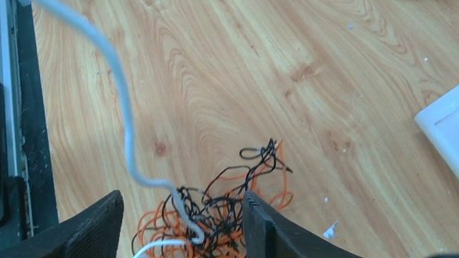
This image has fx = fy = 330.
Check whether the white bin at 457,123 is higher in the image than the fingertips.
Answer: yes
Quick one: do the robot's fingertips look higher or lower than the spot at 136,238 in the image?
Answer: higher
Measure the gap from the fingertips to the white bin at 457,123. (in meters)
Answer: 0.229
